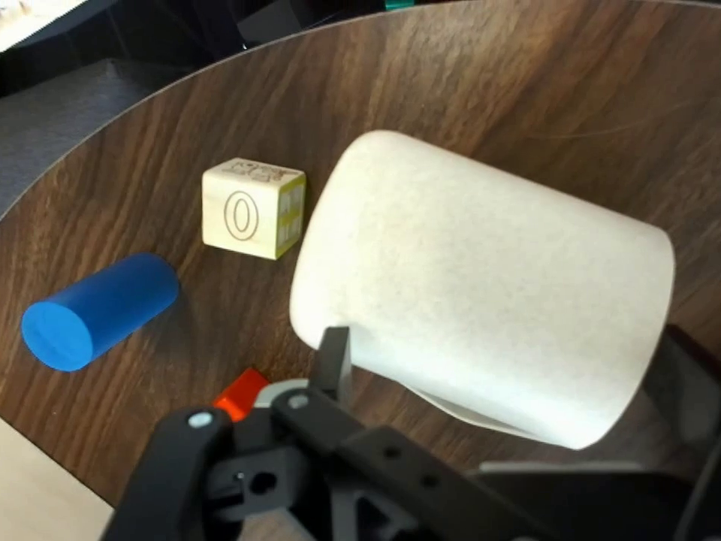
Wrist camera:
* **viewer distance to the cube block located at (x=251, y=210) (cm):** 21.3
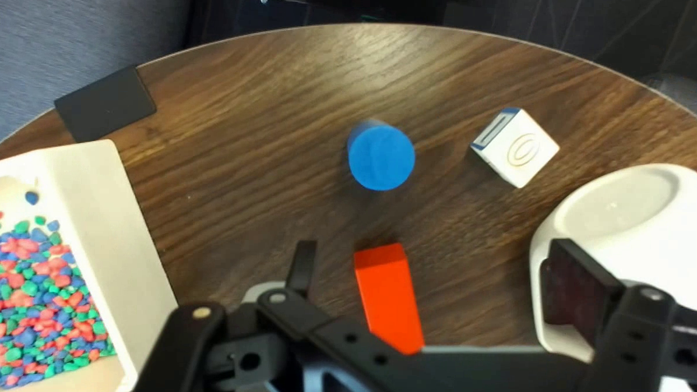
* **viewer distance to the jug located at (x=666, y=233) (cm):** 18.7
